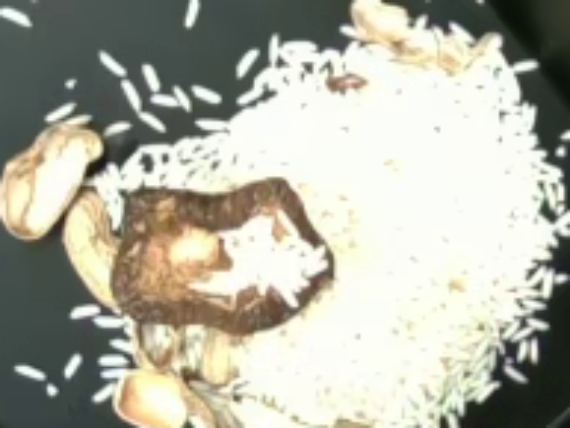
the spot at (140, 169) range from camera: 213 mm
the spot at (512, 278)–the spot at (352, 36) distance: 68 mm
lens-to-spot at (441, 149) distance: 220 mm
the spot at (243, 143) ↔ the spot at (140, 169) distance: 23 mm
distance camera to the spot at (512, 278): 228 mm
